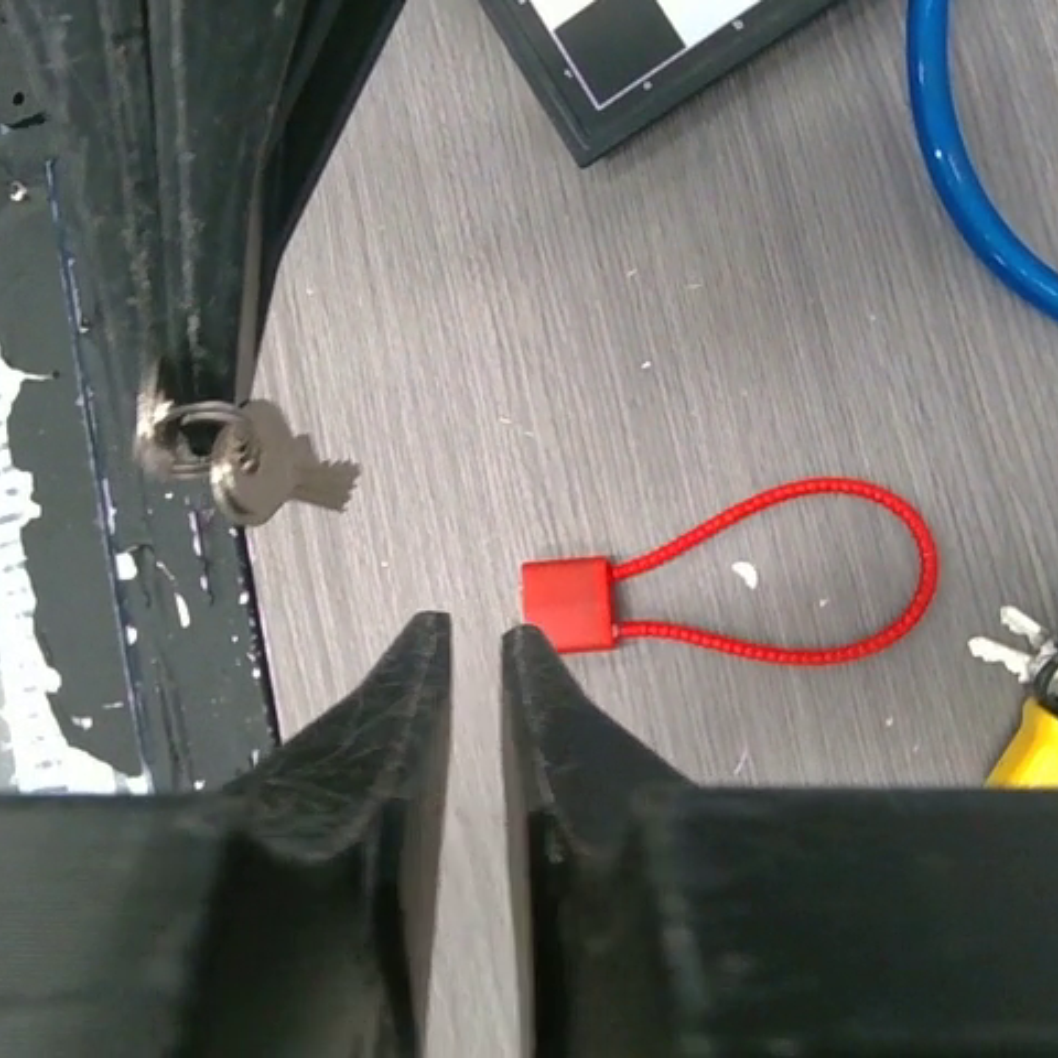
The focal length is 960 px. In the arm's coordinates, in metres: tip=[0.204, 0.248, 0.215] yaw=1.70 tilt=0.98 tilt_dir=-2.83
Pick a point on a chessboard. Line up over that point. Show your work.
Chessboard: at (613, 56)
Spot straight below the gripper: (631, 620)
Error right in the image ~ -0.002 m
Error up in the image ~ 0.198 m
Image right, in the arm's axes = (cos(yaw), sin(yaw)) = (cos(1.70), sin(1.70)) = (-0.129, 0.992)
Image up, in the arm's axes = (-sin(yaw), cos(yaw)) = (-0.992, -0.129)
Move = error right * image right + error up * image up = -0.002 * (-0.129, 0.992) + 0.198 * (-0.992, -0.129) = (-0.196, -0.028) m
Target = tip + move = (0.204, 0.248) + (-0.196, -0.028) = (0.008, 0.220) m
Length of the move = sqrt((-0.196)**2 + (-0.028)**2) = 0.198 m
Lined up to begin with (within 0.02 m)? 0.198 >= 0.02, so no
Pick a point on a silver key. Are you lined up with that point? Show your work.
Silver key: at (270, 472)
Spot straight below the gripper: (631, 620)
Error right in the image ~ -0.017 m
Error up in the image ~ 0.022 m
Image right, in the arm's axes = (cos(yaw), sin(yaw)) = (cos(1.70), sin(1.70)) = (-0.129, 0.992)
Image up, in the arm's axes = (-sin(yaw), cos(yaw)) = (-0.992, -0.129)
Move = error right * image right + error up * image up = -0.017 * (-0.129, 0.992) + 0.022 * (-0.992, -0.129) = (-0.020, -0.020) m
Target = tip + move = (0.204, 0.248) + (-0.020, -0.020) = (0.184, 0.228) m
Length of the move = sqrt((-0.020)**2 + (-0.020)**2) = 0.028 m
Lined up (within 0.02 m)? 0.028 >= 0.02, so no
